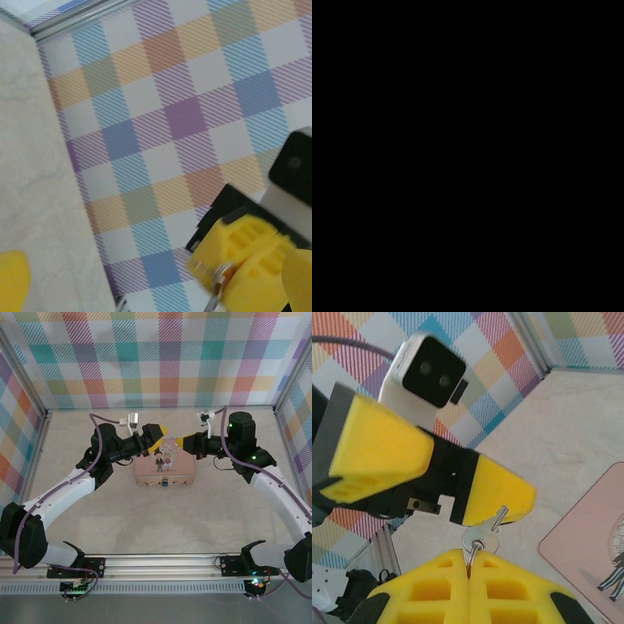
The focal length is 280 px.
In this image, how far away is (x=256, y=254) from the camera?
143 millimetres

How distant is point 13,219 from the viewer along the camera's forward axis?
0.46m

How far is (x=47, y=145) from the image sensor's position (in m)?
0.62

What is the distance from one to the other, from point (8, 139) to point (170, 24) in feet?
1.53

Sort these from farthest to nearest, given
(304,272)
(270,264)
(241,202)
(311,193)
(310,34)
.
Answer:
(310,34) → (241,202) → (311,193) → (270,264) → (304,272)

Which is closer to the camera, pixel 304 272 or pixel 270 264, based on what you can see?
pixel 304 272

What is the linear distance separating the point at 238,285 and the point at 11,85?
22.80 inches

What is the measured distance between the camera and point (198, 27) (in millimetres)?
683

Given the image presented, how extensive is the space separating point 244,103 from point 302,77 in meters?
0.14

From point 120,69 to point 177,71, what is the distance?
14.7 cm

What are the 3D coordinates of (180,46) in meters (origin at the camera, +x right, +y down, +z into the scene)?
(0.060, -0.270, 0.694)

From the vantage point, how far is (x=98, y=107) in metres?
0.74

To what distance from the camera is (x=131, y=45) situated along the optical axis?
2.355 ft

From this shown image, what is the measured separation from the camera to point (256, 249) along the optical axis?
0.15 metres

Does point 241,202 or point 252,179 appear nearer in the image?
point 241,202

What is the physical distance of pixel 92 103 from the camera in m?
0.75

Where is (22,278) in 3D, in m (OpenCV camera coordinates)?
(-0.043, 0.039, 0.088)

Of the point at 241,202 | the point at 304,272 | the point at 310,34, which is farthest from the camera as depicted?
the point at 310,34

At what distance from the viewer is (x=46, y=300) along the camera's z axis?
0.47m

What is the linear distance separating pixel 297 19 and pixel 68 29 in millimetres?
559

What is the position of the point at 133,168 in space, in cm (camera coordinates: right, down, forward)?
(-5.8, 3.2, 73.0)

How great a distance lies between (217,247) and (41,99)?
61.5 cm

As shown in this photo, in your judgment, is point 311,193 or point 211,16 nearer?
point 311,193
